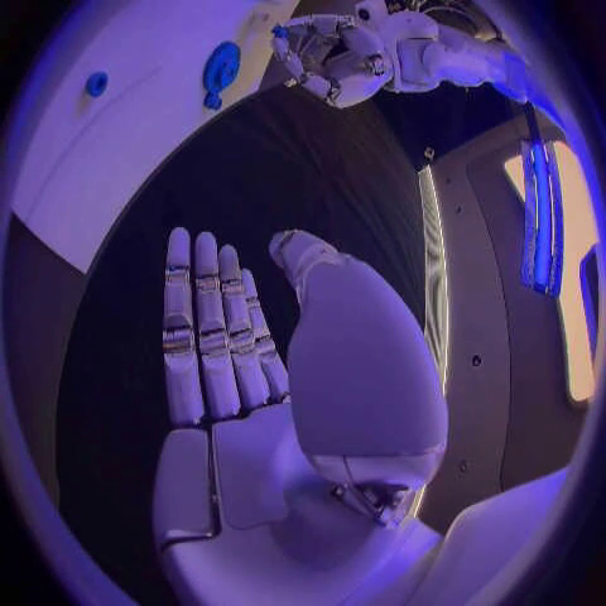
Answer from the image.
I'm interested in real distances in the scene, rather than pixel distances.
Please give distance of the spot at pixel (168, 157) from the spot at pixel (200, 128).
0.065 m
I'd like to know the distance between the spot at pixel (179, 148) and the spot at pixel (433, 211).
2.591 m
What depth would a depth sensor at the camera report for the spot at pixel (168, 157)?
0.152 m
